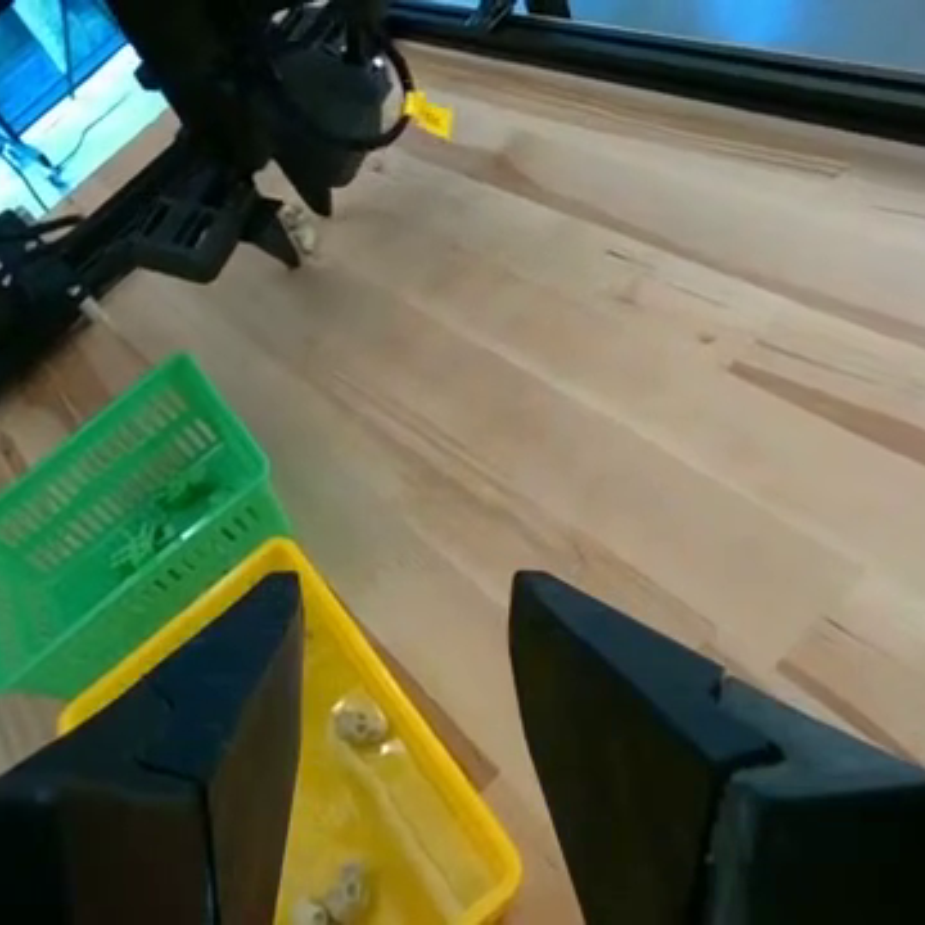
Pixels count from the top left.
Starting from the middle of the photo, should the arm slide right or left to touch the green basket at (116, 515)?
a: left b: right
a
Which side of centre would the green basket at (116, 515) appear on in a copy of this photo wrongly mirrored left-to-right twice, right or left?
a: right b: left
b
